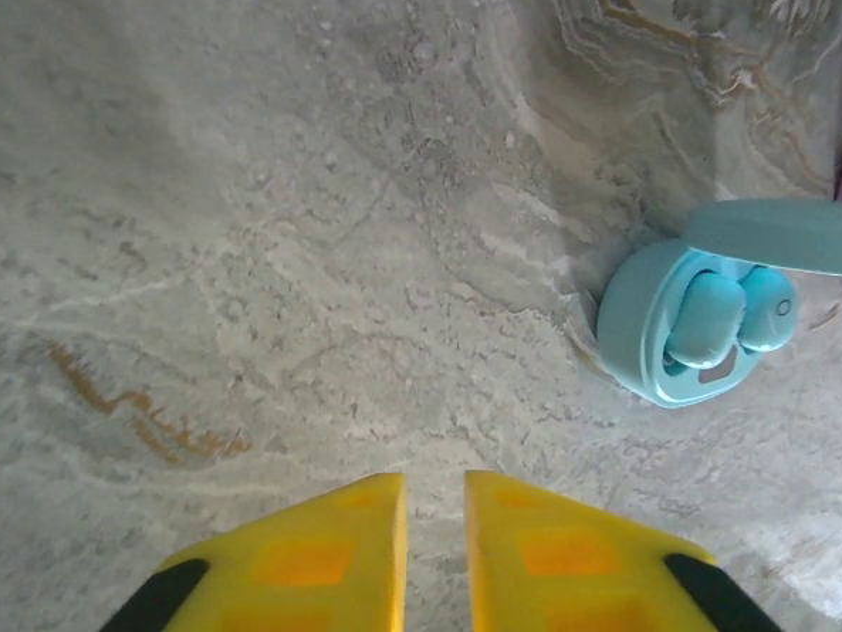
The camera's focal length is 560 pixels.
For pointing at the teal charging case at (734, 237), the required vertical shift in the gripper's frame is up.
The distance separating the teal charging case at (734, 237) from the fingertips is 7.2cm.
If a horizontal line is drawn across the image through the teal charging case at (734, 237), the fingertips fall below it.
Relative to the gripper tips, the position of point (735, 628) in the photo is lower.
